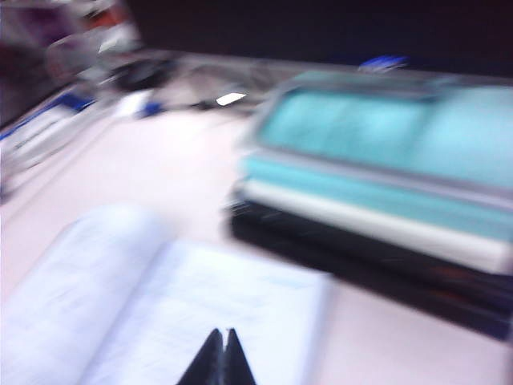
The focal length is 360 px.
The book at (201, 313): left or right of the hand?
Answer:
To reach the book at (201, 313), the hand has to go left.
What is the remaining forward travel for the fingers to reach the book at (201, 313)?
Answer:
Along where the gripper points, the separation between its tips and the book at (201, 313) is 181 mm.
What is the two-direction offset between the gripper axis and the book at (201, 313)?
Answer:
To line the gripper up with the book at (201, 313) in its own frame, it should move 53 mm to the left and 208 mm down.
